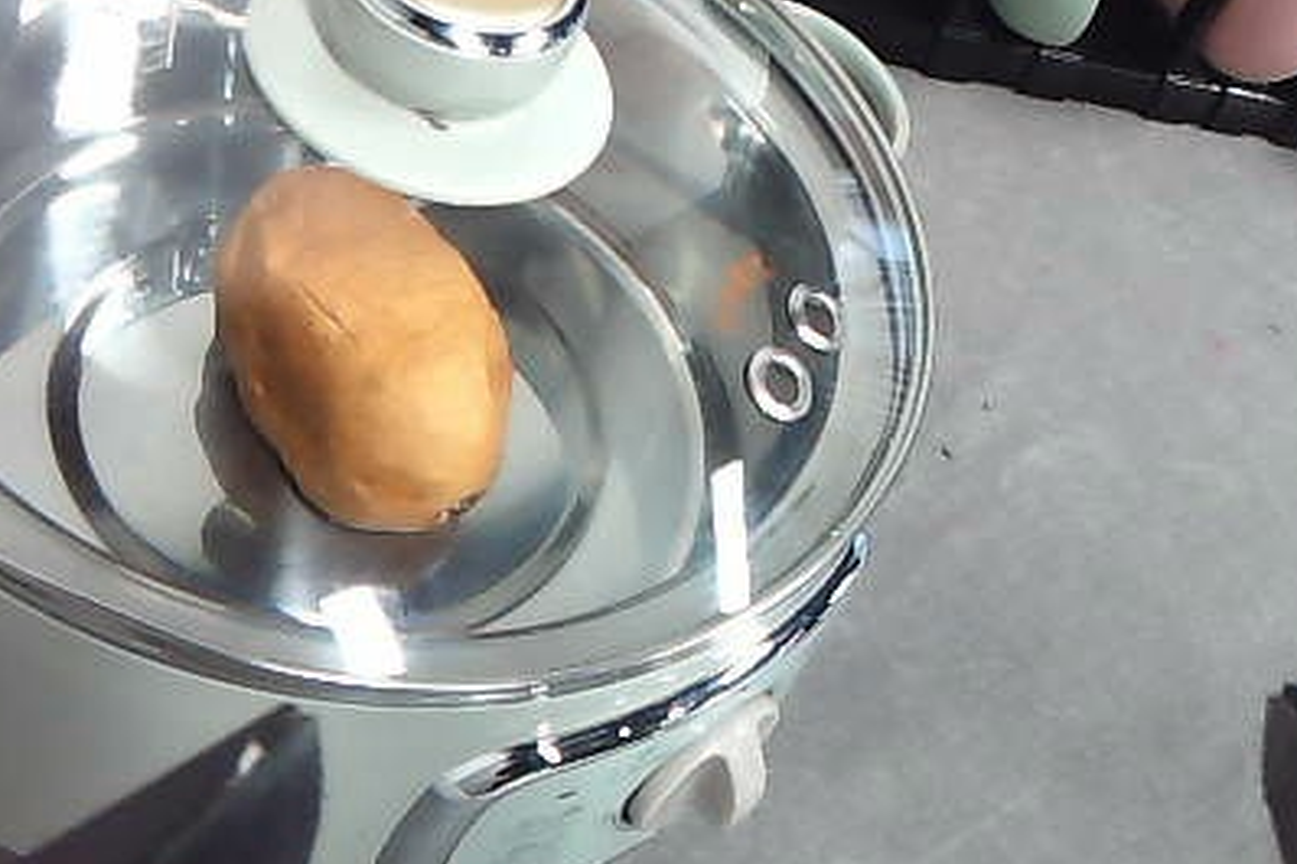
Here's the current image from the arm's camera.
<question>is a 4cm opening between the fingers too small for the potato?</question>
<answer>Yes</answer>
<question>To get to the lid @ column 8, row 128 in this view, which way must the potato slide, left or right?</question>
<answer>left</answer>
<question>If the robot picked up the lid, which way would it have to carry it in the image to reach the potato, down or up?</question>
<answer>down</answer>
